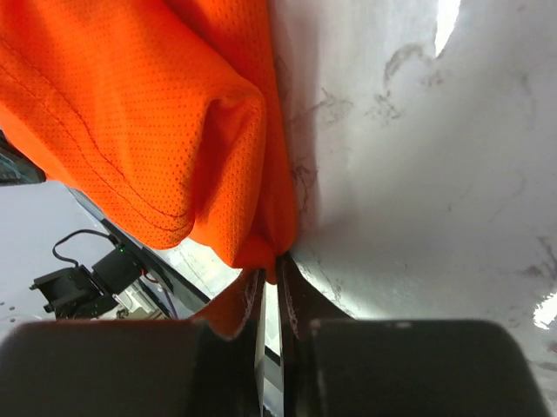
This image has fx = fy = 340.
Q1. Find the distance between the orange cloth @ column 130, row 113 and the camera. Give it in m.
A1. About 0.090m

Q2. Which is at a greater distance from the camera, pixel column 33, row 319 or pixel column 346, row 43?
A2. Pixel column 33, row 319

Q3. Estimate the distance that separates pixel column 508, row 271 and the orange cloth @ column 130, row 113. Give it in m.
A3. About 0.098m

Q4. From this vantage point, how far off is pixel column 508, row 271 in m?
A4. About 0.072m

